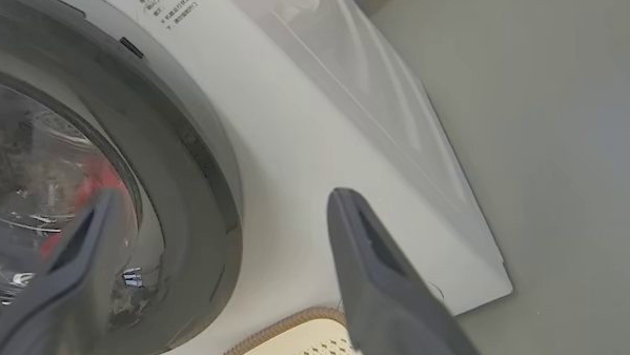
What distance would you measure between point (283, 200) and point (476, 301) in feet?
0.729

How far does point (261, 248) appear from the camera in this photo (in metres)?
0.475

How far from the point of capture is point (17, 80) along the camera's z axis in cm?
31.5

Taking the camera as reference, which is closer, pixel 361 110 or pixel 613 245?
pixel 361 110

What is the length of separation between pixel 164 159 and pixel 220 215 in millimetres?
59

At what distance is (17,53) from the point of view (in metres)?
0.291

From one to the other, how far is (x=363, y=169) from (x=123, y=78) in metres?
0.197

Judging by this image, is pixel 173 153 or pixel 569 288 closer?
pixel 173 153

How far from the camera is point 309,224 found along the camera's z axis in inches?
17.89

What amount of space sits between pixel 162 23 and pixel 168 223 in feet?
0.508

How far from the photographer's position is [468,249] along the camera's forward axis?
0.483 metres

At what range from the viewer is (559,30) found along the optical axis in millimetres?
726

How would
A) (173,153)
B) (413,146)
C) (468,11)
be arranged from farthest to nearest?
1. (468,11)
2. (413,146)
3. (173,153)

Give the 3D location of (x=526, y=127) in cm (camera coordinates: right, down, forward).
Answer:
(24.5, -6.1, 66.7)

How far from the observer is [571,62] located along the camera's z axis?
682mm

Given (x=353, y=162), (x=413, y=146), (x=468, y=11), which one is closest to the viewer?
(x=353, y=162)

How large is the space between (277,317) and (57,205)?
25.1cm

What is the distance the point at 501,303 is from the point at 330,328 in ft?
0.552

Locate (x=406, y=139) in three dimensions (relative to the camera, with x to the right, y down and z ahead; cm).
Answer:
(8.1, -3.5, 49.5)

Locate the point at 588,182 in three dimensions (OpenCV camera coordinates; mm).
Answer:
(268, 3, 579)

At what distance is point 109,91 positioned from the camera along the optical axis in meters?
0.305

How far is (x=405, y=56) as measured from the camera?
90.3cm

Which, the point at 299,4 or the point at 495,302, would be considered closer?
the point at 299,4
